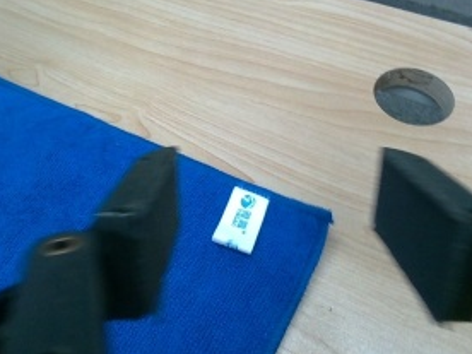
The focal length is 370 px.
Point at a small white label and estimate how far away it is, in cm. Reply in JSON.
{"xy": [245, 212], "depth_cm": 19.5}
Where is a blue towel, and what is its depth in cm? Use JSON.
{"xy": [5, 165], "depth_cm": 22.2}
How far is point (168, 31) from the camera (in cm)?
28.6
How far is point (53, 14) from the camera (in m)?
0.306
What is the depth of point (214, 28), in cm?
28.5
